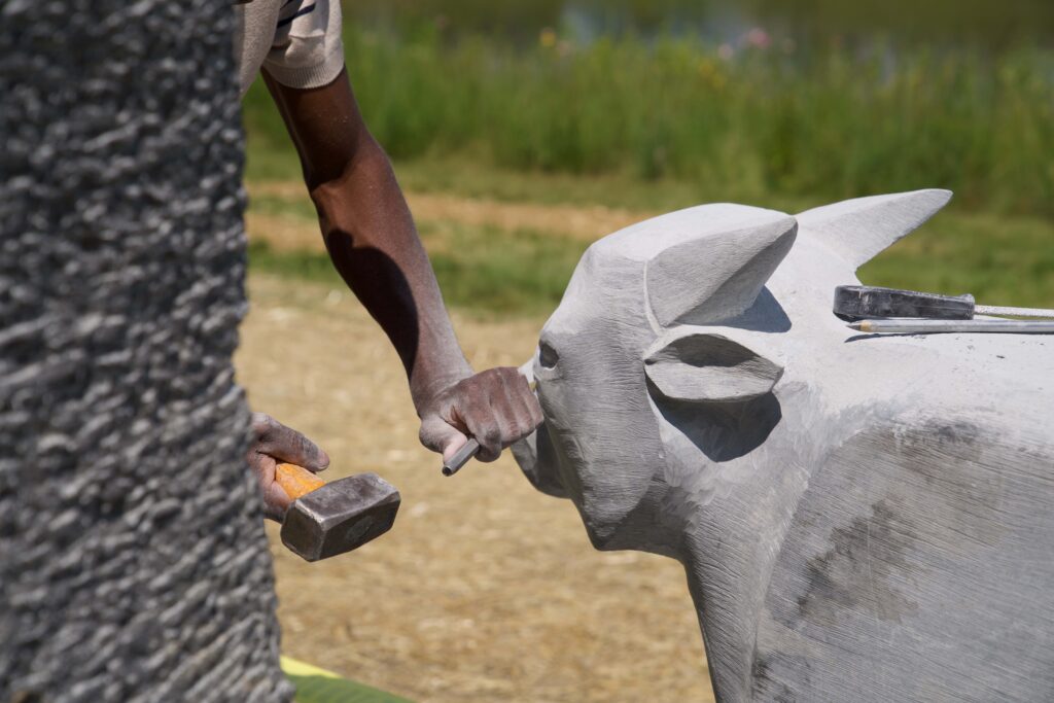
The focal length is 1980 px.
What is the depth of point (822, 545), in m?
1.862
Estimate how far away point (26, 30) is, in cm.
139.8
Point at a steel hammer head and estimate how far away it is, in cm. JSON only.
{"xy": [340, 517], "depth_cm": 181.6}
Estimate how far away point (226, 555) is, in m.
1.586
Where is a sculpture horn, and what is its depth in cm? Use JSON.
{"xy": [871, 221], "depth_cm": 202.1}
